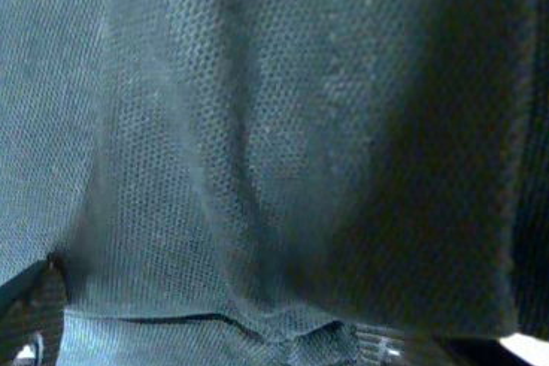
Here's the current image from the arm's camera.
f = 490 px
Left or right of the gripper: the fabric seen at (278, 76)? Right
